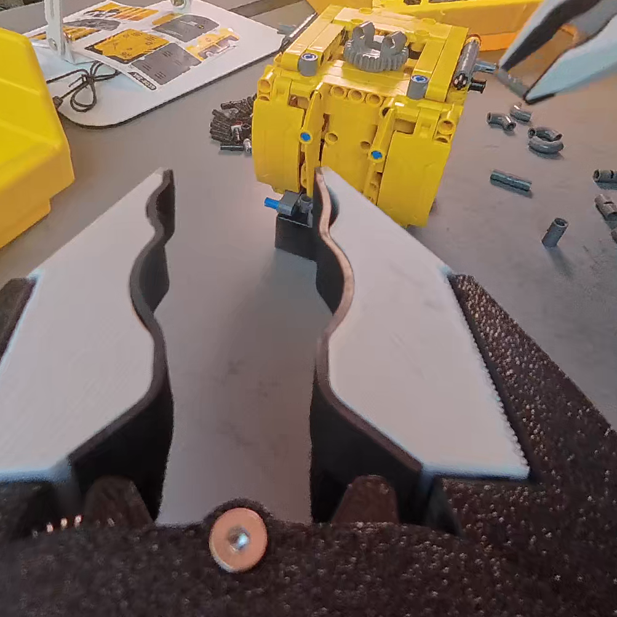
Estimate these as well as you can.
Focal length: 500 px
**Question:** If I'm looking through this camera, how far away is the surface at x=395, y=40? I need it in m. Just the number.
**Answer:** 0.208

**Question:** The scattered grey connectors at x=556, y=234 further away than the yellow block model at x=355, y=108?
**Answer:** Yes

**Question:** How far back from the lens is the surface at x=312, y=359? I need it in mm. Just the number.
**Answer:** 237

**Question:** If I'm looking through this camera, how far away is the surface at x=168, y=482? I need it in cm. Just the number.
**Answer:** 19.9

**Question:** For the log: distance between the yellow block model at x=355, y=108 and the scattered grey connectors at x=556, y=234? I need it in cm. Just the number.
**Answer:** 14.5

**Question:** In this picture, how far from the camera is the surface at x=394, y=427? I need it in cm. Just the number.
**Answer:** 7.3

